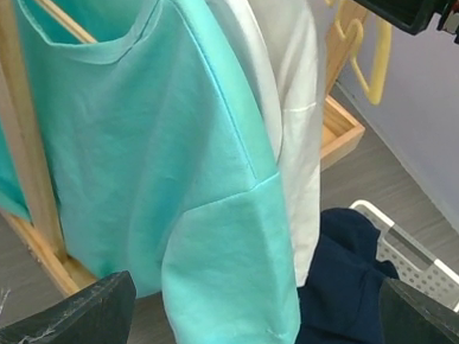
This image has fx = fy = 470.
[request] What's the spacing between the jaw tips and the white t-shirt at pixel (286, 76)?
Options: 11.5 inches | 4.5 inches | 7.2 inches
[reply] 7.2 inches
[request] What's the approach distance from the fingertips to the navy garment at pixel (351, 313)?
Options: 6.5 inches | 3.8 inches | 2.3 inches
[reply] 6.5 inches
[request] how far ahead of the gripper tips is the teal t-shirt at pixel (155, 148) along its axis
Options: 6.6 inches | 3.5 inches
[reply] 6.6 inches
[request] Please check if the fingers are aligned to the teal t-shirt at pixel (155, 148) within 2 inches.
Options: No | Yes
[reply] No
